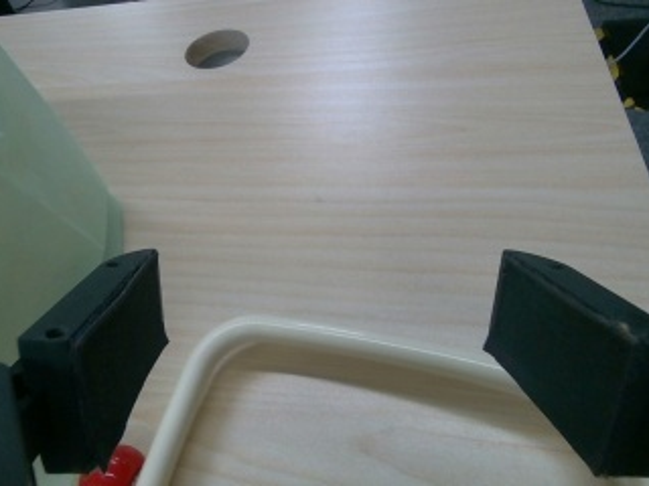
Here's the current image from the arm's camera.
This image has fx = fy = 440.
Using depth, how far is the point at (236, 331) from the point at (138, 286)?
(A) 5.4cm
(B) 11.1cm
B
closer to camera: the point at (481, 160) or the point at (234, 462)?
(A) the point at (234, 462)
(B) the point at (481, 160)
A
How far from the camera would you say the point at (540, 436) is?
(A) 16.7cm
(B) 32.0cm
A
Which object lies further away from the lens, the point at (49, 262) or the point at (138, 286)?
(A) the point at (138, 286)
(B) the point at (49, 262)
B
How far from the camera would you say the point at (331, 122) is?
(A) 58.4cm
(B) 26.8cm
B
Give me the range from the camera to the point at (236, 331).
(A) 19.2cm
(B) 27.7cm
A
